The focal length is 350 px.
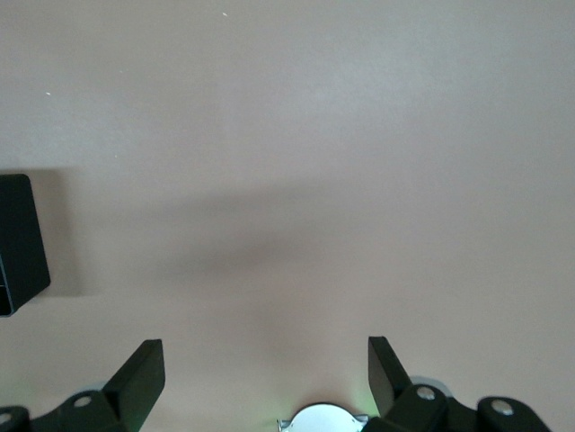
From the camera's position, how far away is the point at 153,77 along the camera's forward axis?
1.891 ft

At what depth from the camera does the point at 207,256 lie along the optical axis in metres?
0.644

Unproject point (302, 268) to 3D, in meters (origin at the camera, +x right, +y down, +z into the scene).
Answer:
(0.023, 0.094, 0.637)

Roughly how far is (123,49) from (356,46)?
1.247ft

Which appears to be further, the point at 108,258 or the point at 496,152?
the point at 108,258

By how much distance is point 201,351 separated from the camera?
0.694 meters

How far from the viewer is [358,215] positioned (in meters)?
0.608

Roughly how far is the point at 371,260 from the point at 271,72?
0.364 m

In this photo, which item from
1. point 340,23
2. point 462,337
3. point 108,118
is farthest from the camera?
point 462,337

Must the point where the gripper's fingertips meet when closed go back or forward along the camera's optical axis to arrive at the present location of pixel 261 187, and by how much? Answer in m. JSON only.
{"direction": "forward", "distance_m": 0.444}

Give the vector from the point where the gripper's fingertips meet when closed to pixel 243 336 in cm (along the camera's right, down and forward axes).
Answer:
(-8.1, 17.2, 51.5)

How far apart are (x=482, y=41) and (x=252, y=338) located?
25.40 inches

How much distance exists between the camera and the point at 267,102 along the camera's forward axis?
0.573 m

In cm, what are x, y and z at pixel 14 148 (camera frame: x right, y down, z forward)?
(-49.4, -12.5, 61.9)

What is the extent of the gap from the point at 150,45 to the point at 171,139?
0.153 metres

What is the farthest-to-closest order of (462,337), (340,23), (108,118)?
1. (462,337)
2. (108,118)
3. (340,23)

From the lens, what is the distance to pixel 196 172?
0.609 metres

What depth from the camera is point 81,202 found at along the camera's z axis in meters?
0.637

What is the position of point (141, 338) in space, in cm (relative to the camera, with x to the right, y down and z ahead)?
(-29.9, 24.4, 69.6)

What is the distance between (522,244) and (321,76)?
0.450 meters

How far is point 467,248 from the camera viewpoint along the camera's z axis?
608 mm

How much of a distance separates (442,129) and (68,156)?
64.8 cm

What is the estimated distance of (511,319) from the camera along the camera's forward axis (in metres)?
0.632

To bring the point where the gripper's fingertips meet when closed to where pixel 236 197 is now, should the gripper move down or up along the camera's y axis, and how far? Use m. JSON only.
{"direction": "up", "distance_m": 0.095}

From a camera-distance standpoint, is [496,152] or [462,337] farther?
[462,337]

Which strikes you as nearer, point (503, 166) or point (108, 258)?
point (503, 166)

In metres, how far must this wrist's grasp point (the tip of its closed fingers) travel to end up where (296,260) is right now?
0.472
